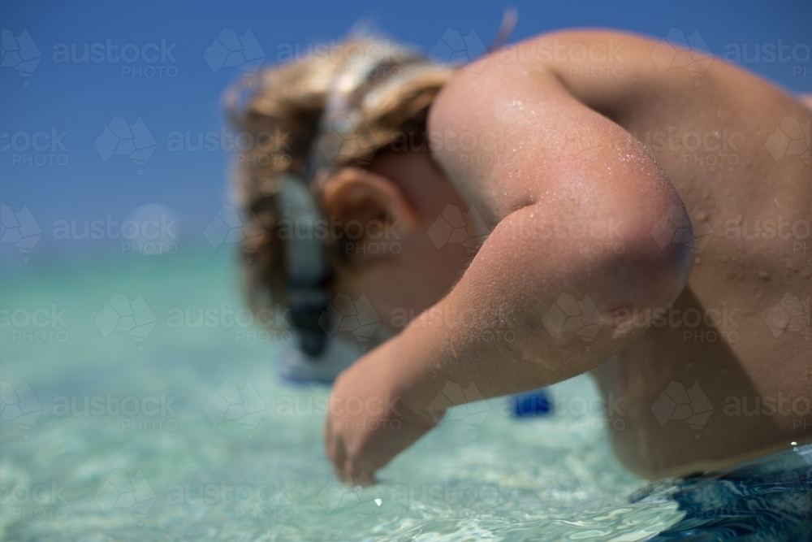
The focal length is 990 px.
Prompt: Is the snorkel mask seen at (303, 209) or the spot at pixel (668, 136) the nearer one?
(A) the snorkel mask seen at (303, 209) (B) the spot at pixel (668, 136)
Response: B

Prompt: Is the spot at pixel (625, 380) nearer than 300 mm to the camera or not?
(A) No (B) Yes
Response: A

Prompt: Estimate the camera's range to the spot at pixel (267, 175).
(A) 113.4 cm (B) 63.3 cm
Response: B

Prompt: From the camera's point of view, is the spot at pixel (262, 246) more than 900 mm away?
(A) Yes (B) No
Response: B

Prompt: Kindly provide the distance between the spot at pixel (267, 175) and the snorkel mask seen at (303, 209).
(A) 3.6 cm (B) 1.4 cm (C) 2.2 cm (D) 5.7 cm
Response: D

